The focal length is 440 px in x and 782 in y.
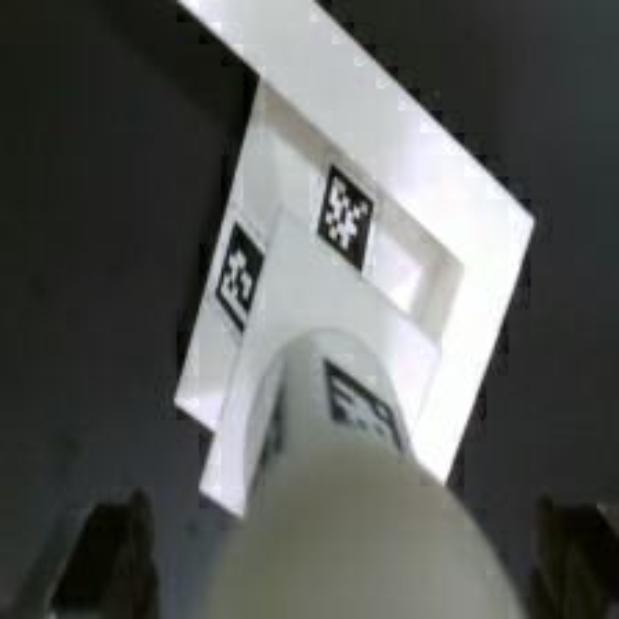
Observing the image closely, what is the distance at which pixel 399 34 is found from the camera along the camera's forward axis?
0.601 feet

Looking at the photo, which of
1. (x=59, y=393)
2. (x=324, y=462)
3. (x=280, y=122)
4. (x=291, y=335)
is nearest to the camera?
(x=324, y=462)

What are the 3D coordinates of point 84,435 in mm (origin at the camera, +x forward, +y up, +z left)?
(198, -33, 104)

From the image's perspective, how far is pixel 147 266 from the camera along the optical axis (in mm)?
189

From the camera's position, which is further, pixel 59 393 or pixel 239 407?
pixel 59 393

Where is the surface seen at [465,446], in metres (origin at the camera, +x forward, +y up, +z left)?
(0.215, -0.039, -0.075)

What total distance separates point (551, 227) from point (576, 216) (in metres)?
0.012

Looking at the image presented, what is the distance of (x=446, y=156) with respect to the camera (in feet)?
0.535

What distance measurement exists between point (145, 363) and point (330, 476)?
5.83 inches

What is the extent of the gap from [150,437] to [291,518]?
153mm

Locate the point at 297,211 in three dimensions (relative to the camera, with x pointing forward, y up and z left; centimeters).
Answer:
(17.1, 2.1, 0.7)

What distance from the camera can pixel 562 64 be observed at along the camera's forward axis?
0.625 ft

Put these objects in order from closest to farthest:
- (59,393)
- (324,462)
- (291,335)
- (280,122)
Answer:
(324,462), (291,335), (280,122), (59,393)

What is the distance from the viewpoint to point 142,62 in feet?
0.579

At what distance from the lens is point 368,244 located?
0.180 m

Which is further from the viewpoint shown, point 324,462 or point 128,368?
point 128,368

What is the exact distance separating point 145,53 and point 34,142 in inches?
1.95

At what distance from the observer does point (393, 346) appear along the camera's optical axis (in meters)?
0.136

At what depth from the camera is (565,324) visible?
0.209 meters

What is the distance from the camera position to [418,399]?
0.457ft

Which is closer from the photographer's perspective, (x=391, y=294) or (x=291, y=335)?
(x=291, y=335)

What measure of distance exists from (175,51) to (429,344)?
0.120 m

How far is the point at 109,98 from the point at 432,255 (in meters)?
0.138
